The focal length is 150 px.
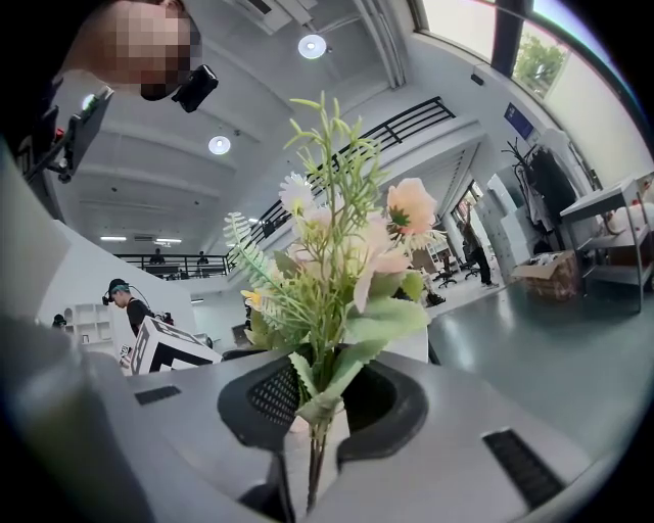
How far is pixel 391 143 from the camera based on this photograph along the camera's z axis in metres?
2.277

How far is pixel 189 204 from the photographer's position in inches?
174.54

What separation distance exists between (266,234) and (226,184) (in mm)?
2759

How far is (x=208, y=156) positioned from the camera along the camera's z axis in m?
3.431

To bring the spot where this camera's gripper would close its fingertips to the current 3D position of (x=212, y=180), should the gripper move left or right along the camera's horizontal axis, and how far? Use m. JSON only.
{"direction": "left", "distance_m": 3.968}

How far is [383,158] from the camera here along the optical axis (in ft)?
7.291

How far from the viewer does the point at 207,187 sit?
4315 mm

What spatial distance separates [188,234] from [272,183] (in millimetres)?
4470

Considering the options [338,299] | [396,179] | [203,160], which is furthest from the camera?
[203,160]

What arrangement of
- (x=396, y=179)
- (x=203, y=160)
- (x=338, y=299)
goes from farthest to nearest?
(x=203, y=160) > (x=396, y=179) > (x=338, y=299)

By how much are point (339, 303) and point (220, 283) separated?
554.9cm

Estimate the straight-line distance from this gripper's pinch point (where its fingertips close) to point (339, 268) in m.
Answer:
0.055

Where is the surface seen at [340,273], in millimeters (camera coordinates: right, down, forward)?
(10, 4, 114)

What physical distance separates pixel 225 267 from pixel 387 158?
5819 millimetres

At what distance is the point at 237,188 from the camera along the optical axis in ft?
16.227

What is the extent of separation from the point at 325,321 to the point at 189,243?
350.05 inches

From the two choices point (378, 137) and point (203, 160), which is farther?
point (203, 160)

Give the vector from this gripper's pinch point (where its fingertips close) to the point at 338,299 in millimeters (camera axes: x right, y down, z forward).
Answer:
(16, -29, 7)

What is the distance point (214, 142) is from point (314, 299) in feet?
13.975

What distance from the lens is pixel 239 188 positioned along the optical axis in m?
4.990

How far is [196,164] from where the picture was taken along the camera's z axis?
11.261ft

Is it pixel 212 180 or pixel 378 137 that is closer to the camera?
pixel 378 137

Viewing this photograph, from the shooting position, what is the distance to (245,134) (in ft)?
10.983

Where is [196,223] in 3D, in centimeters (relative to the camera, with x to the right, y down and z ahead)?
(-552.7, -187.5, 526.7)

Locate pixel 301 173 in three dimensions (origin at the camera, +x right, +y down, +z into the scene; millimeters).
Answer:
(-996, -3707, 5479)
